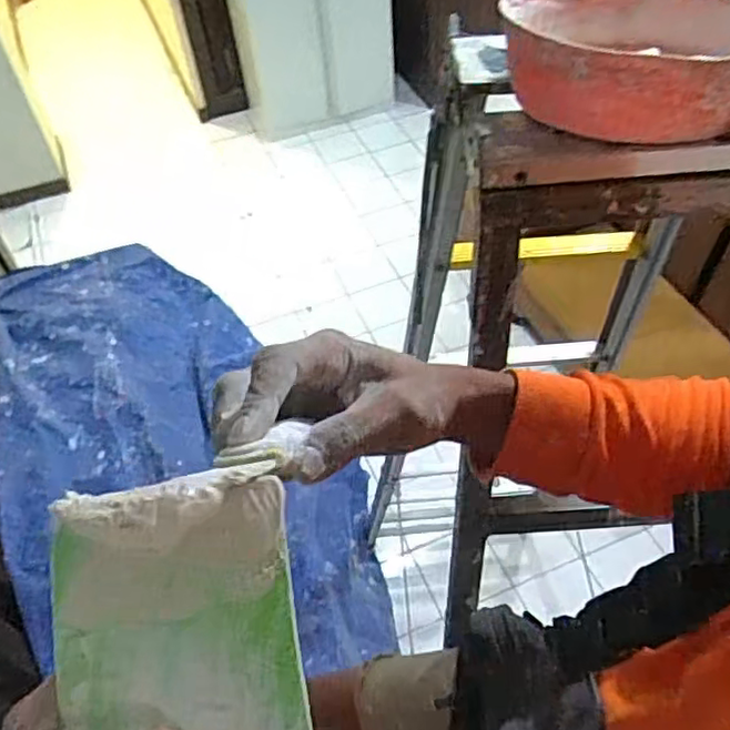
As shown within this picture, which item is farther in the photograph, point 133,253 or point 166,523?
point 133,253

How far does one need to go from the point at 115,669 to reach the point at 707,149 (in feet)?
1.558

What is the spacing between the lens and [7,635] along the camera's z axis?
5.103 feet

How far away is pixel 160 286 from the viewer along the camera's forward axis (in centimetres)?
255.1

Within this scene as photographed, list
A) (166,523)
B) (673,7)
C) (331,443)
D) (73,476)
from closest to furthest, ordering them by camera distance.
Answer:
(166,523)
(331,443)
(673,7)
(73,476)

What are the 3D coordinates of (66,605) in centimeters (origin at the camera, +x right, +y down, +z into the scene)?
(-9.6, 7.7, 23.3)

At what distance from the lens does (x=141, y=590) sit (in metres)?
0.227

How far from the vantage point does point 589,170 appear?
0.499 meters

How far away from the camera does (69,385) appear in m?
2.181

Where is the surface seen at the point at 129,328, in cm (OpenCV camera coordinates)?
(-77.1, -11.7, 237.7)

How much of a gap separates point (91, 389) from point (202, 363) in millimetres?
333

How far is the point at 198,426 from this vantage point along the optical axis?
214.9cm

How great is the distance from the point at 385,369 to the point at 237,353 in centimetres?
202.7

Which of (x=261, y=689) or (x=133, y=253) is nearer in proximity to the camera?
(x=261, y=689)

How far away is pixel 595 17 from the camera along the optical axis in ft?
1.959

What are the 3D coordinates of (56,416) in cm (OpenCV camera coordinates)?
(-89.3, 15.0, 210.4)

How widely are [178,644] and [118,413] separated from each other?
2.000 meters

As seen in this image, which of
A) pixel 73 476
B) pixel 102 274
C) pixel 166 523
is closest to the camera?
pixel 166 523

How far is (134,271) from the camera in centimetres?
258.7

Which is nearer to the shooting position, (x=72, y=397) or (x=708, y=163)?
(x=708, y=163)

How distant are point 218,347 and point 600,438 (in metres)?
2.022

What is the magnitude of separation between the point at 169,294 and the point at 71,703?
94.83 inches

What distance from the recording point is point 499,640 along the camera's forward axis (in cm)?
41.0
